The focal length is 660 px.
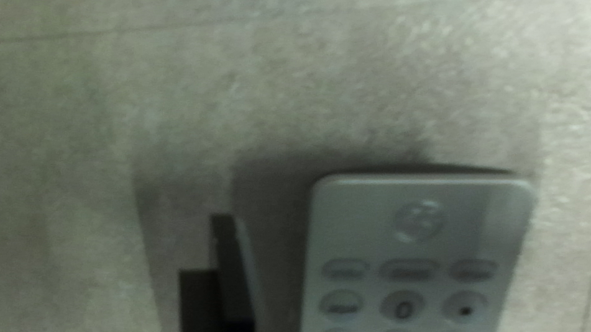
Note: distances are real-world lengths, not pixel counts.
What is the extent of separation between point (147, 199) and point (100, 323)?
4.5 cm

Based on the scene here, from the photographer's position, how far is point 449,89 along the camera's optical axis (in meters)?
0.17

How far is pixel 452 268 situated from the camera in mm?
161

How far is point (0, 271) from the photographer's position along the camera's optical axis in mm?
181

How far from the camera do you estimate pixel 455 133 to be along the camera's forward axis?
178mm

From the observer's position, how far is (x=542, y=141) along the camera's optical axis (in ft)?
0.60

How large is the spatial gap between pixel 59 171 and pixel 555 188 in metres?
0.13

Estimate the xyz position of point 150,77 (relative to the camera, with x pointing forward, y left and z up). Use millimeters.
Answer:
(164, 36, 22)

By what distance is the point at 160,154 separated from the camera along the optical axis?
172 millimetres

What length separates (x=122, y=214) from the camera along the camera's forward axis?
0.18m

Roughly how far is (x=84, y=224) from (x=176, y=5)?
6.4 centimetres

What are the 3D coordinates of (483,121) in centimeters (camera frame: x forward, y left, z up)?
(17.8, -4.6, 1.0)

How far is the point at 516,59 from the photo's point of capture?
172 millimetres

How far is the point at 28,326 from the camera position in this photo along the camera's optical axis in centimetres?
18.9

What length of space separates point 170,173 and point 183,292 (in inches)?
1.96

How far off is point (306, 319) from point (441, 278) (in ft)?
0.11

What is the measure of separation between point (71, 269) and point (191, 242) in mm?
36

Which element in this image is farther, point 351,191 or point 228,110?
point 228,110

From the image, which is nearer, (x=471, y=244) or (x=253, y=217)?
(x=471, y=244)

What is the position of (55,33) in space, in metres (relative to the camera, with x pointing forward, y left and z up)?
(0.157, 0.057, 0.032)

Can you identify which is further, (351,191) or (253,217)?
(253,217)
